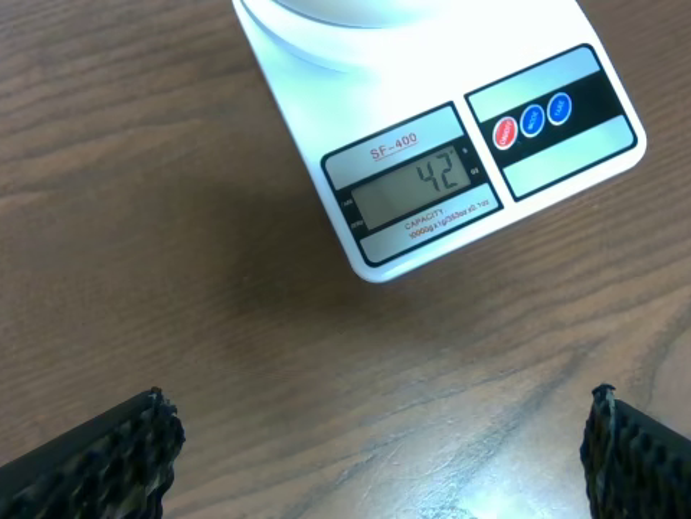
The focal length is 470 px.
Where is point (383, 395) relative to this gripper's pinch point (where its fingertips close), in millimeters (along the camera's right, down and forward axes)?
(10, 28, 115)

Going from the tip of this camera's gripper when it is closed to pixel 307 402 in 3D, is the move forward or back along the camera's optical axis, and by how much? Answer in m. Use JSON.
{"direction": "forward", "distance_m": 0.118}

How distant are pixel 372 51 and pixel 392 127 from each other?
3.4cm

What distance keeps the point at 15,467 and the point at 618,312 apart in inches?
8.73

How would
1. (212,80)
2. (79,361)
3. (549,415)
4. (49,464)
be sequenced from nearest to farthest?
(49,464) < (549,415) < (79,361) < (212,80)

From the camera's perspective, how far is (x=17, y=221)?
242 millimetres

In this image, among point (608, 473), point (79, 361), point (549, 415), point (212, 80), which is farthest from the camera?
point (212, 80)

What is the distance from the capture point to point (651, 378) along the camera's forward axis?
7.90 inches

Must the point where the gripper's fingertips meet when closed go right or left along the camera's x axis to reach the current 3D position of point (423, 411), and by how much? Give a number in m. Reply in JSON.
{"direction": "right", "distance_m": 0.028}

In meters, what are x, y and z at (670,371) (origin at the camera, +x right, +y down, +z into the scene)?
(0.148, 0.051, 0.200)

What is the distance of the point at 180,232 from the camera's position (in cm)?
23.3

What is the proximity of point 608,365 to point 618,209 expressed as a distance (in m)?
0.075

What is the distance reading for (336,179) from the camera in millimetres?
211

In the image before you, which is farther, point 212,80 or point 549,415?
point 212,80

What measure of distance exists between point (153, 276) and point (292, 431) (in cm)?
9.8

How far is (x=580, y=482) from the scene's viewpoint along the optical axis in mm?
196

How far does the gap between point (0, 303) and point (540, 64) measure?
0.916 ft

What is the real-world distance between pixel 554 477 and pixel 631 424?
0.136 m

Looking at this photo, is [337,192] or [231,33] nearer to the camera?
[337,192]

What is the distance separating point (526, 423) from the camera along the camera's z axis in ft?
0.664

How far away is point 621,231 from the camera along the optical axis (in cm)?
21.4

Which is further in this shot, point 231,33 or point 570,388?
point 231,33

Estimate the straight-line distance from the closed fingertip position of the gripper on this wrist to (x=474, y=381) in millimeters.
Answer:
126

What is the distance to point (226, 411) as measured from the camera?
0.215m

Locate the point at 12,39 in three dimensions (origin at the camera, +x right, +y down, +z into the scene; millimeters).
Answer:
(-176, -117, 262)

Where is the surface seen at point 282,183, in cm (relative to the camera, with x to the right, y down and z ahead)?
(-3.0, -3.7, 23.3)

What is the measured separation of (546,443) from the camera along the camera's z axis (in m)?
0.200
